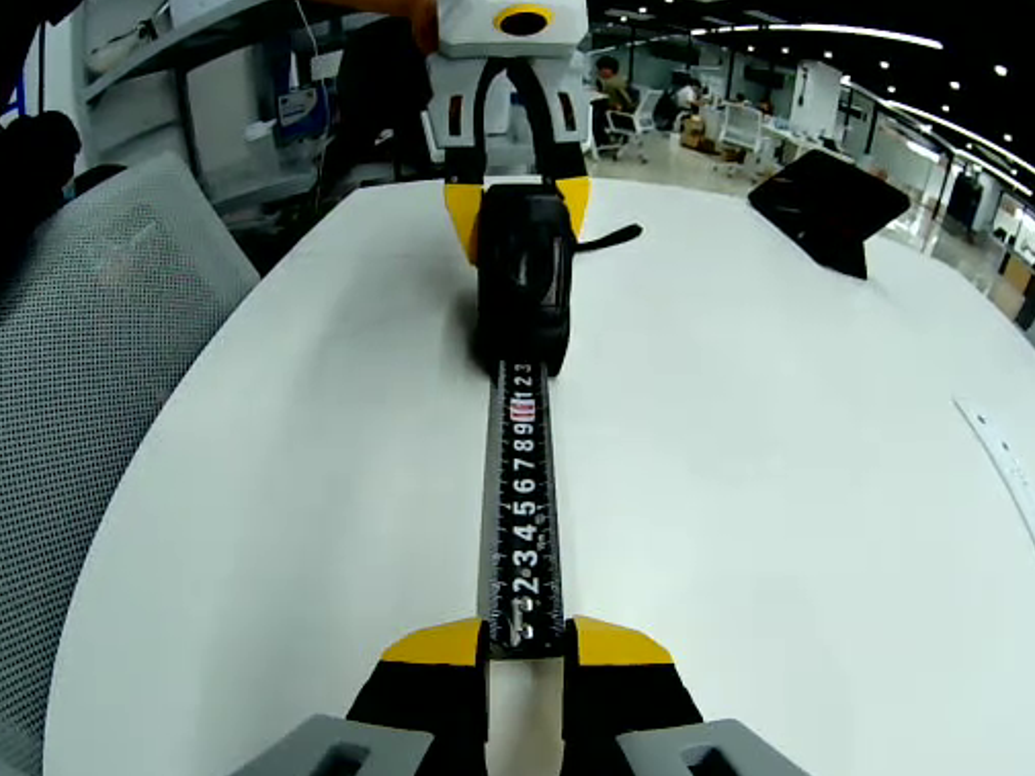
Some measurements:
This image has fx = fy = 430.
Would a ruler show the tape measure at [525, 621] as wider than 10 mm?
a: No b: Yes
b
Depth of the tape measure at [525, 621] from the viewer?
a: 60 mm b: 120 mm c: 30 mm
b
